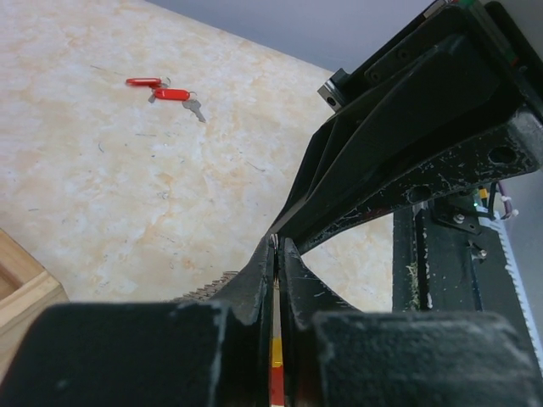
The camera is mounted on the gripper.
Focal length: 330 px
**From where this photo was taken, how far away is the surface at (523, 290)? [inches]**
The estimated depth of the surface at (523, 290) from the camera is 15.6 in.

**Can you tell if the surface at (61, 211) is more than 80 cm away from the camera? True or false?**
false

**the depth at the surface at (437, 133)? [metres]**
Measured from the camera, the surface at (437, 133) is 0.122 m away.

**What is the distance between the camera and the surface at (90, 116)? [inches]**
The surface at (90, 116) has a depth from the camera of 16.0 in.

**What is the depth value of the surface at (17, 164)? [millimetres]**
The surface at (17, 164) has a depth from the camera of 334 mm.

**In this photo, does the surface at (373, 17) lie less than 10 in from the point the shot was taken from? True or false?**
false

